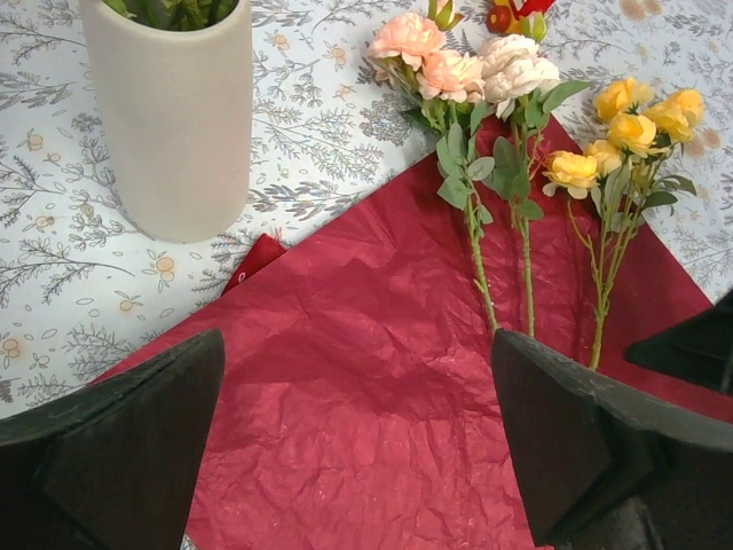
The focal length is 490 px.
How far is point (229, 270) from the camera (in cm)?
40.0
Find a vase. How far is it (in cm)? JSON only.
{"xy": [171, 77], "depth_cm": 22.0}
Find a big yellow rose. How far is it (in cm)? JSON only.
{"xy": [627, 94], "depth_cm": 53.3}
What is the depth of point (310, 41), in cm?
48.6
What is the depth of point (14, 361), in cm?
34.0
